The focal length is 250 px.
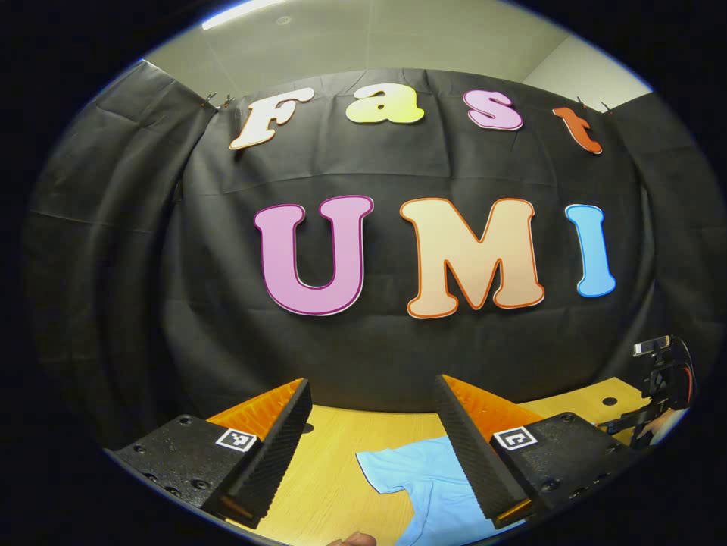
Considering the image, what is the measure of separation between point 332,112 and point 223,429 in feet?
2.897

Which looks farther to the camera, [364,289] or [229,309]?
[229,309]

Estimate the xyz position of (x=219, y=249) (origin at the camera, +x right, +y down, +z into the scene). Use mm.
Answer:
(-414, -76, 608)

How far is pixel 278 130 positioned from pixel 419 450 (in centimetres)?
109.4

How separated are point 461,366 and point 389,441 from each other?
257 mm

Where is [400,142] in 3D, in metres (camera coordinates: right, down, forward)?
(0.097, -0.409, 0.573)

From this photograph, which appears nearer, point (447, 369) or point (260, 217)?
point (447, 369)

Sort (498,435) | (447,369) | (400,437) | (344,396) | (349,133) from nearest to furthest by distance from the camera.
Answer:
1. (498,435)
2. (400,437)
3. (447,369)
4. (344,396)
5. (349,133)

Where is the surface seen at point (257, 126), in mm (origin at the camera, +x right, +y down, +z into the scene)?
(-415, -638, 703)

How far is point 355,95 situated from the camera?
0.632 m

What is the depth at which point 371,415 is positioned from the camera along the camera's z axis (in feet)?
1.714

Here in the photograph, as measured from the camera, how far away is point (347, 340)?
53.7 centimetres

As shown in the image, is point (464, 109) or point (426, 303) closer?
point (426, 303)

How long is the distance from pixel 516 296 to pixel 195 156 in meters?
1.273

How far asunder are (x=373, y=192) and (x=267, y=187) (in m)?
0.312

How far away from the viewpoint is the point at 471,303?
48.6 centimetres

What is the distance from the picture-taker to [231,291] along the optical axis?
59.0cm

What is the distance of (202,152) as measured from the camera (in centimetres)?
73.9

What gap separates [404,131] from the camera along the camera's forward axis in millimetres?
577

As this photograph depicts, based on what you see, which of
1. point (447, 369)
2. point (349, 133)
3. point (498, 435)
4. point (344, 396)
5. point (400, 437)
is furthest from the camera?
point (349, 133)

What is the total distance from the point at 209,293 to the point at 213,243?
6.66 inches

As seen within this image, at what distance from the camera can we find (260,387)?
1.915ft

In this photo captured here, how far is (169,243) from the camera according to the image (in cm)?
65.2
